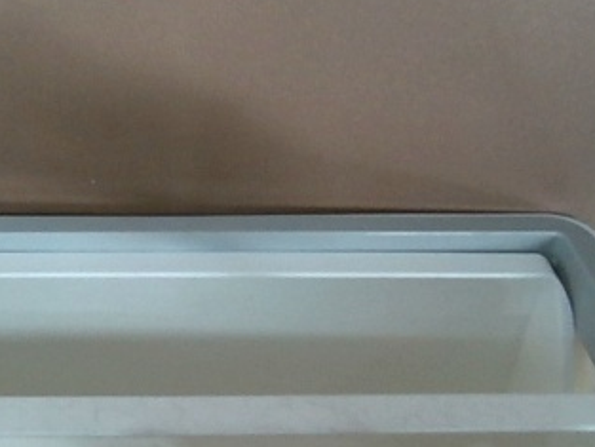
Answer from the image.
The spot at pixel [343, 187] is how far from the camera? ~9.9 in
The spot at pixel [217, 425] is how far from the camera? ~7.1 in
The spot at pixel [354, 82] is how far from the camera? ~9.1 in
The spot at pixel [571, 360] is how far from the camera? ~9.3 in
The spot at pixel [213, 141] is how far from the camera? ~9.5 in
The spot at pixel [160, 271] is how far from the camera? ~9.3 in
